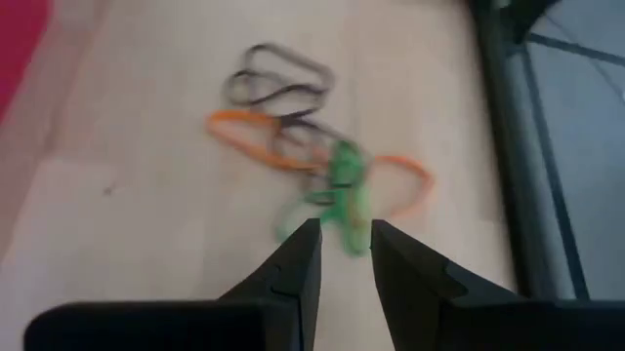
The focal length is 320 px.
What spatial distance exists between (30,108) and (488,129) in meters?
0.310

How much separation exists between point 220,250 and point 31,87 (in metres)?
0.143

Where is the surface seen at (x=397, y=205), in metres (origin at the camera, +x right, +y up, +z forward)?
(0.055, -0.019, 0.214)

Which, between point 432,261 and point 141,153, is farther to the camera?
point 141,153

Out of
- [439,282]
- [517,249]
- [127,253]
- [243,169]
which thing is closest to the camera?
[439,282]

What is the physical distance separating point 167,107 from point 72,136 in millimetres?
53

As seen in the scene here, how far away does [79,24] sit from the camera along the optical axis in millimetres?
199

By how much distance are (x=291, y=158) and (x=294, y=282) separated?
14.4 centimetres

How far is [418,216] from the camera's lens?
0.705 ft

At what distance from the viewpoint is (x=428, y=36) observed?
0.275 m

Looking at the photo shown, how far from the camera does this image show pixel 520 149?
0.235 metres

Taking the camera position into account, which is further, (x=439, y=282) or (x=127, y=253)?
(x=127, y=253)

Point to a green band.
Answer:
[344, 189]

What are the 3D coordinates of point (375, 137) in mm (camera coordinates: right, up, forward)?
(43, 28, 227)

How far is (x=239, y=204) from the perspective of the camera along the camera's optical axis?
188 mm

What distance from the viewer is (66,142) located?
0.175 meters

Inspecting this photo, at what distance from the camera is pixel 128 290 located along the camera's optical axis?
0.160m

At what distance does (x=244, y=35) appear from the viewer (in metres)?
0.228
